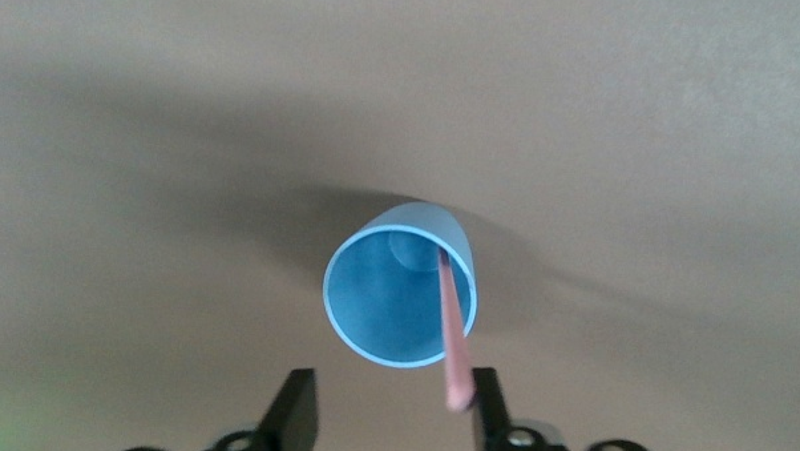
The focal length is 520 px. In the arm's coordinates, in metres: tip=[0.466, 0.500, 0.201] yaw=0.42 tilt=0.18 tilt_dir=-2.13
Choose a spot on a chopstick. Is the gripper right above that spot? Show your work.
Chopstick: at (455, 335)
Spot straight below the gripper: (439, 263)
Error right in the image: about 0.016 m
Error up in the image: about 0.003 m
Image right, in the arm's axes = (cos(yaw), sin(yaw)) = (cos(0.42), sin(0.42)) = (0.913, 0.408)
Image up, in the arm's axes = (-sin(yaw), cos(yaw)) = (-0.408, 0.913)
Move = error right * image right + error up * image up = 0.016 * (0.913, 0.408) + 0.003 * (-0.408, 0.913) = (0.013, 0.009) m
Target = tip + move = (0.466, 0.500) + (0.013, 0.009) = (0.479, 0.509) m
Length of the move = sqrt(0.013^2 + 0.009^2) = 0.016 m
Lined up (within 0.02 m)? 0.016 < 0.02, so yes
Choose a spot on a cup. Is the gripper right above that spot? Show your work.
Cup: at (399, 300)
Spot straight below the gripper: (439, 263)
Error right in the image: about -0.031 m
Error up in the image: about -0.039 m
Image right, in the arm's axes = (cos(yaw), sin(yaw)) = (cos(0.42), sin(0.42)) = (0.913, 0.408)
Image up, in the arm's axes = (-sin(yaw), cos(yaw)) = (-0.408, 0.913)
Move = error right * image right + error up * image up = -0.031 * (0.913, 0.408) + (-0.039) * (-0.408, 0.913) = (-0.012, -0.048) m
Target = tip + move = (0.466, 0.500) + (-0.012, -0.048) = (0.454, 0.452) m
Length of the move = sqrt((-0.012)^2 + (-0.048)^2) = 0.049 m
Lined up (within 0.02 m)? 0.049 >= 0.02, so no
